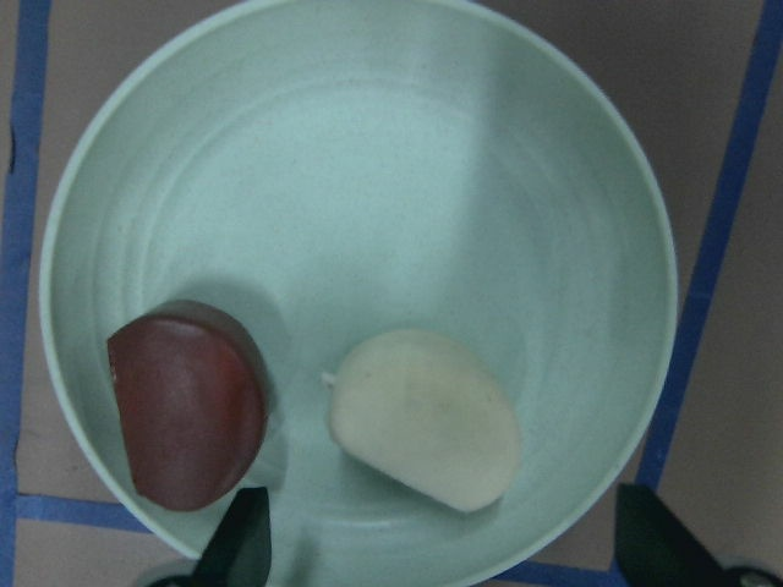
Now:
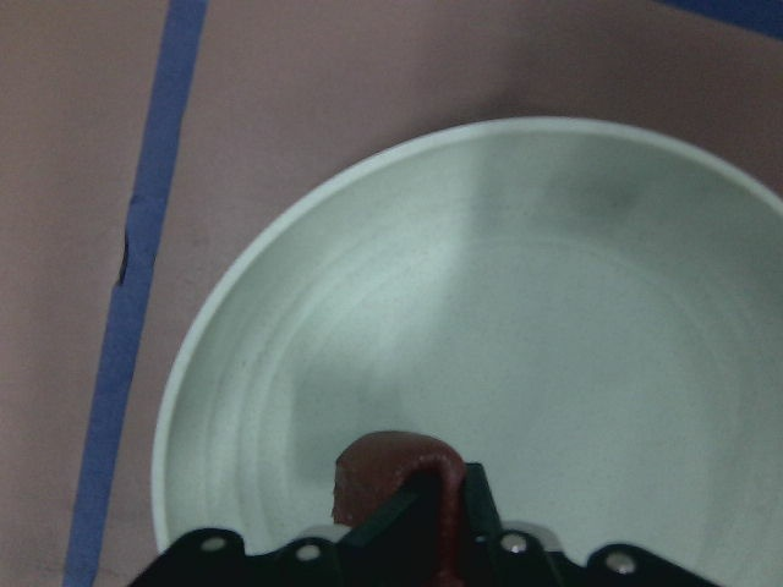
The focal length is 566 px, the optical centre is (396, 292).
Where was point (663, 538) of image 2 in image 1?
[508, 366]
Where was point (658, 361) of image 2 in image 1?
[484, 207]
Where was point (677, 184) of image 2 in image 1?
[464, 38]
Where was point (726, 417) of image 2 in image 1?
[548, 253]
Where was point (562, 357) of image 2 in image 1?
[400, 209]
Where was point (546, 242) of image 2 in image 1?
[373, 107]
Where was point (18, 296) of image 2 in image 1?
out of view
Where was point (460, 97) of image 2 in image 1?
out of view
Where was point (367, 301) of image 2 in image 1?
[224, 170]
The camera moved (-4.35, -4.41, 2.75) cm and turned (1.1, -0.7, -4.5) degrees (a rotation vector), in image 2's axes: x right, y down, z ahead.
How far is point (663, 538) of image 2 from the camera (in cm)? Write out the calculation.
Same point in image 1: (508, 366)
Lens distortion: small
Corrected for the turn = (508, 366) rotated by (-1.1, 0.7, 4.5) degrees = (509, 386)
Parallax in x = 509 - 663 = -154 px
Pixels from centre = 509 - 396 = 113 px
Depth = (focal length × move right - pixels from centre × move ahead) / parallax = (566 × (-4.35) - 113 × 2.75) / (-154) = (-2462.1 - 310.75) / (-154) = -2772.85 / (-154) = 18.0 cm
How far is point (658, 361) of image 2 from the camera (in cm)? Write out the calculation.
Same point in image 1: (484, 207)
Lens distortion: small
Corrected for the turn = (484, 207) rotated by (-1.1, 0.7, 4.5) degrees = (497, 225)
Parallax in x = 497 - 658 = -161 px
Pixels from centre = 497 - 396 = 101 px
Depth = (focal length × move right - pixels from centre × move ahead) / parallax = (566 × (-4.35) - 101 × 2.75) / (-161) = (-2462.1 - 277.75) / (-161) = -2739.85 / (-161) = 17.0 cm
